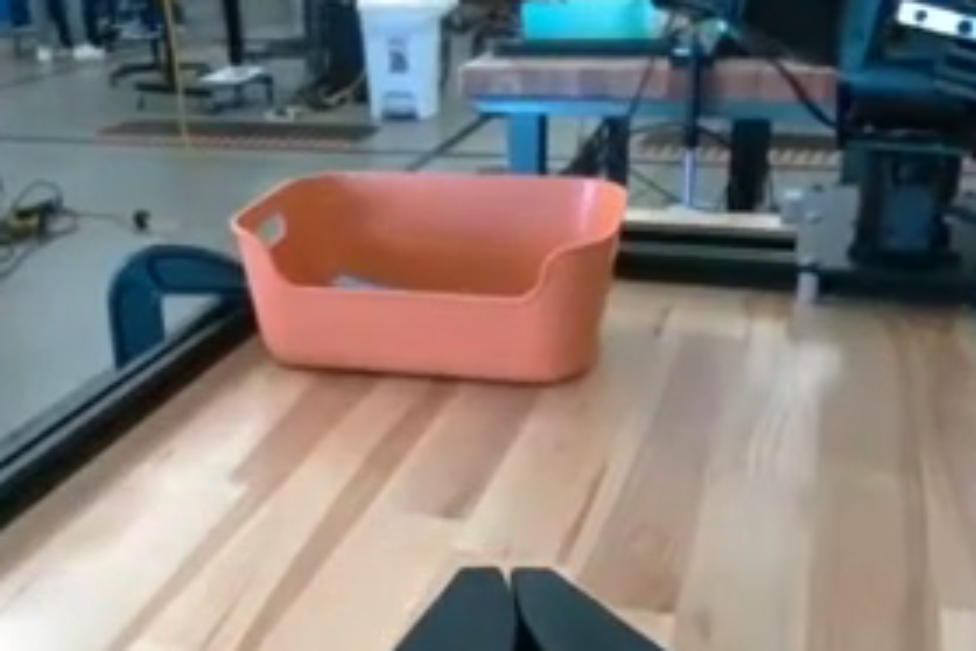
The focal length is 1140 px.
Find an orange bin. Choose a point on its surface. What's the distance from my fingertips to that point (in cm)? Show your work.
Where the fingertips would meet: at (515, 625), depth ~ 11.0 cm
Orange bin: at (369, 299), depth ~ 58.1 cm
Forward = object depth - fingertip depth = 58.1 - 11.0 = 47.1 cm
Right of the fingertips ~ -3.1 cm
Down from the fingertips ~ -8.4 cm
Total distance = sqrt(forward**2 + right**2 + down**2) = sqrt(47.1**2 + (-3.1)**2 + (-8.4)**2) = 47.9 cm
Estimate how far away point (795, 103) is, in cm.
161.9
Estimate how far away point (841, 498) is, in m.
0.471
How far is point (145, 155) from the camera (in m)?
4.876
